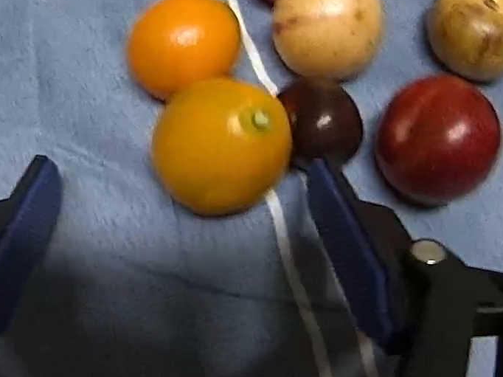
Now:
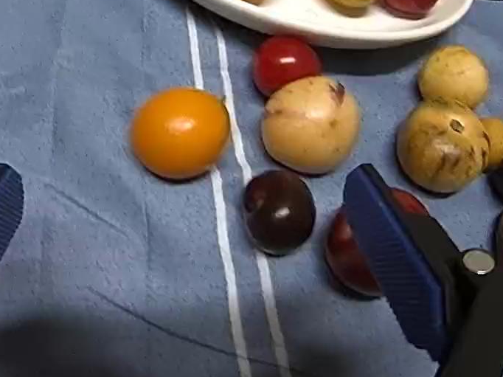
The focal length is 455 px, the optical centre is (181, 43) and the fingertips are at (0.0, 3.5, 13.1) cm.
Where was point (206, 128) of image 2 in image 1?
[214, 34]
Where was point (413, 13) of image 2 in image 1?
out of view
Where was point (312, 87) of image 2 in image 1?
out of view
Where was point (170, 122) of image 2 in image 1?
[172, 33]
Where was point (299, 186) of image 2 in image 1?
[334, 91]
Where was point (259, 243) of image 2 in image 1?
[302, 163]
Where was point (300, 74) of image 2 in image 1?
out of view
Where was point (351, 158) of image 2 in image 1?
[380, 54]
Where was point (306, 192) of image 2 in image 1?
[344, 96]
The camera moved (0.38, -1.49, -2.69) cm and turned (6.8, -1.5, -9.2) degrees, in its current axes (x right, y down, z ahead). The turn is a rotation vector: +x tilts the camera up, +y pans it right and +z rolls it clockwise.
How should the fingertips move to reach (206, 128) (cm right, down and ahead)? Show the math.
In image 1: (214, 34)
Lens distortion: small
With the camera's turn undone = (214, 34) rotated by (-6.8, 1.5, 9.2) degrees = (223, 94)
Disparity in y = 94 - 128 = -34 px
Pixels from centre = 94 - 43 = 51 px
Depth = (focal length * move down - pixels from centre * move ahead) / disparity = (455 * (-1.49) - 51 * (-2.69)) / (-34) = (-677.95 - (-137.19)) / (-34) = -540.76 / (-34) = 15.9 cm
Right of the camera = (x - centre x) * depth / focal length = (206 - 181) * 15.9 / 455 = 0.9 cm
Down from the camera = (y - centre y) * depth / focal length = (128 - 43) * 15.9 / 455 = 3.0 cm
Offset = (right, down, depth) - fingertips = (0.9, 3.0, 15.9) - (0.0, 3.5, 13.1) = (0.9, -0.5, 2.8) cm
Between the fingers? no
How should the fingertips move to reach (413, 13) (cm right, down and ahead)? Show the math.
In image 1: out of view, so can't triangulate
Depth: about 24.3 cm
Right of the camera: about 13.7 cm
Down from the camera: about -1.8 cm
Offset = (right, down, depth) - fingertips = (13.7, -1.8, 24.3) - (0.0, 3.5, 13.1) = (13.7, -5.3, 11.2) cm
Between the fingers? no
